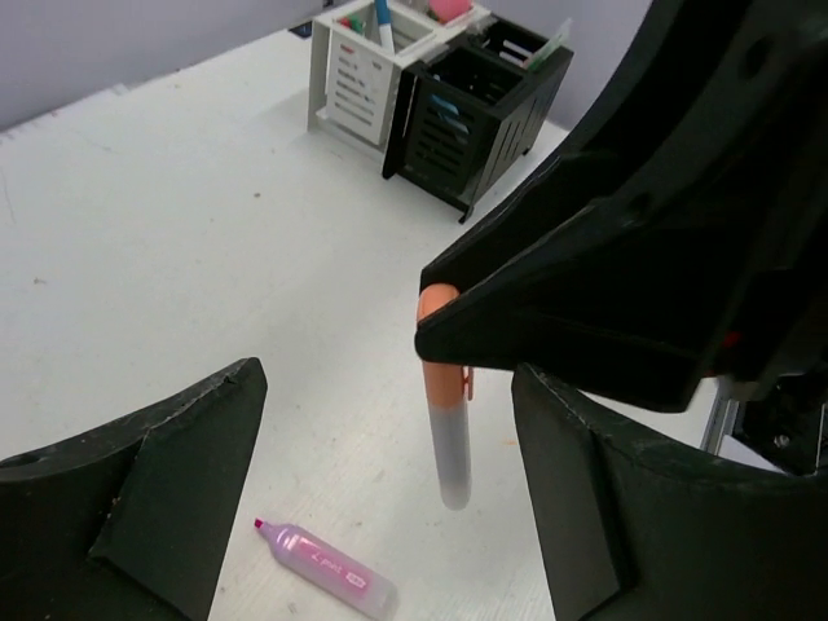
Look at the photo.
[request] In this wrist-cam shot, is the organizer @ (x=472, y=110) on the left or the right side of the fingers?
[reply] right
[request] Tell me if the tool tip is pointed at the orange marker with no more than 2 in of miss.
[reply] yes
[request] Please say if the purple highlighter is on the left or right of the tool.
[reply] left
